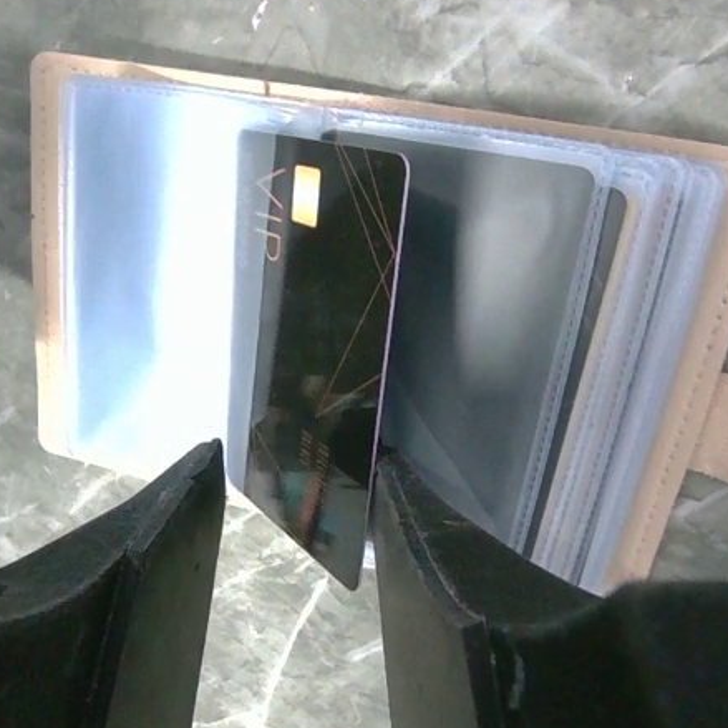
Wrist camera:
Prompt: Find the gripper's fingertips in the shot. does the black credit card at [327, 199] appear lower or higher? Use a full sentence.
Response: The black credit card at [327, 199] is higher in the shot.

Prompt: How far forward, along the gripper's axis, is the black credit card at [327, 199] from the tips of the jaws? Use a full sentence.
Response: The remaining forward travel before the fingers are even with the black credit card at [327, 199] is 1.3 inches.

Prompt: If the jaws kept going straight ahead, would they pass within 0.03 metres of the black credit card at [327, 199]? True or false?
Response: False.

